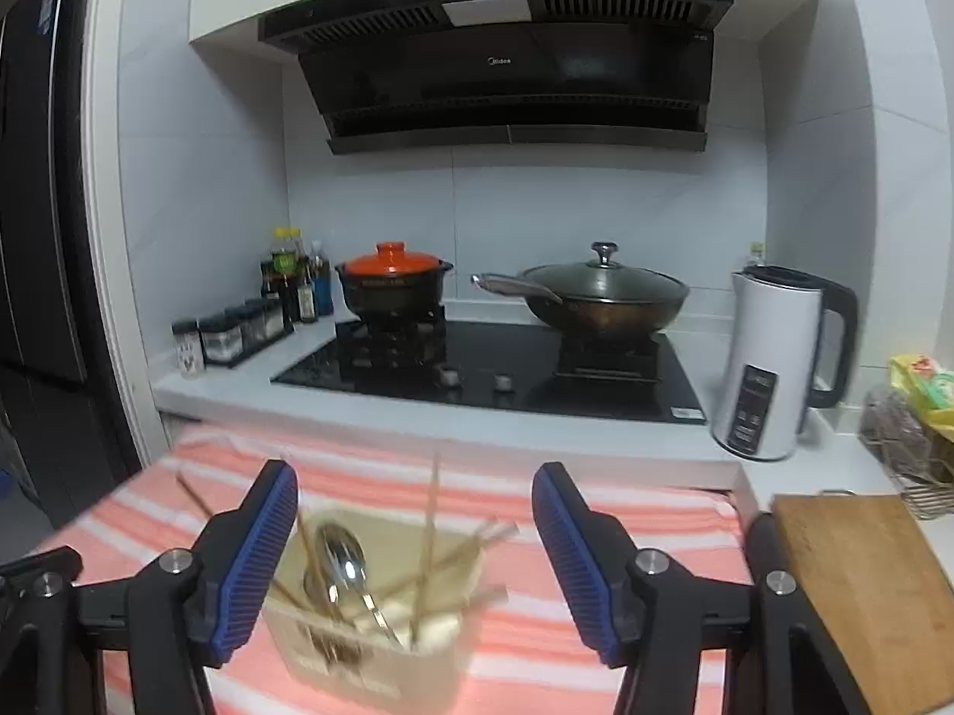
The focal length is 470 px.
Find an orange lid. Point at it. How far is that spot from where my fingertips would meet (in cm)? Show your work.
Where the fingertips would meet: pixel (416, 471), depth ~ 12.9 cm
Orange lid: pixel (388, 260), depth ~ 90.4 cm
Ahead = object depth - fingertip depth = 90.4 - 12.9 = 77.5 cm
Right of the fingertips ~ -4.7 cm
Down from the fingertips ~ -19.5 cm
Distance = sqrt(ahead**2 + right**2 + down**2) = sqrt(77.5**2 + (-4.7)**2 + (-19.5)**2) = 80.1 cm
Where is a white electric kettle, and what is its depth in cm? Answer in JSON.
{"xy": [770, 391], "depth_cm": 46.3}
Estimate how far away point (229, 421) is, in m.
0.775
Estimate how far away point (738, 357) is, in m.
0.507
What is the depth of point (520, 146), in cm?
102.0
